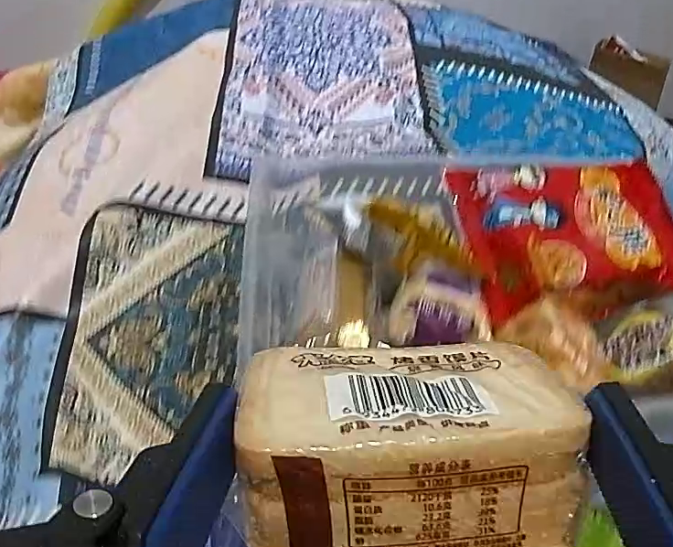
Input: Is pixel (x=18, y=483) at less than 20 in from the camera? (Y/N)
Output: Y
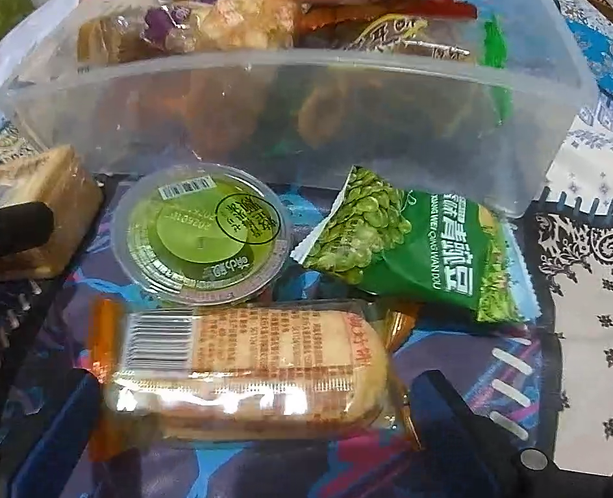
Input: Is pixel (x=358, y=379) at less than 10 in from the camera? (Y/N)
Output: Y
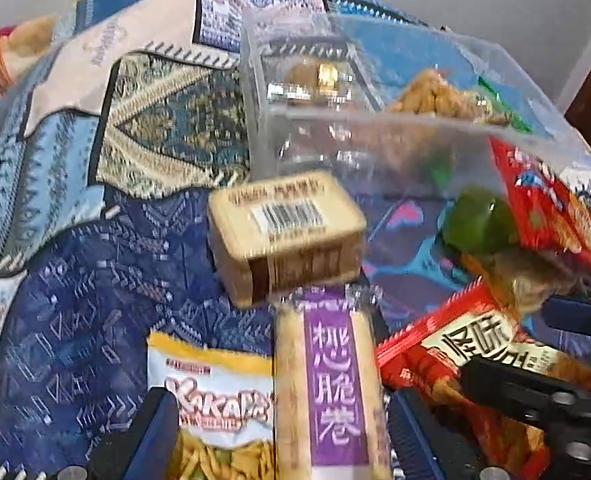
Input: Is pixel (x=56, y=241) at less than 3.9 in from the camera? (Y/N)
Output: N
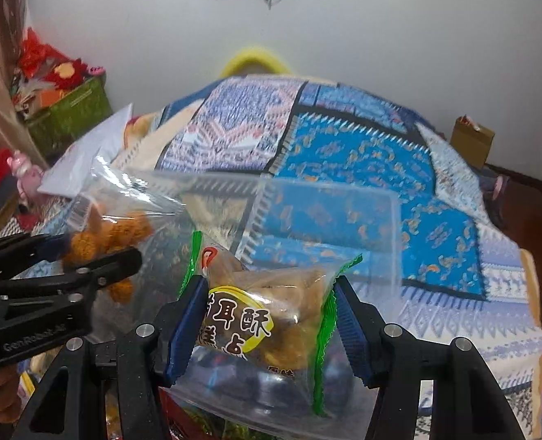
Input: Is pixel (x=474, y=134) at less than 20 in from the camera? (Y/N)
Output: N
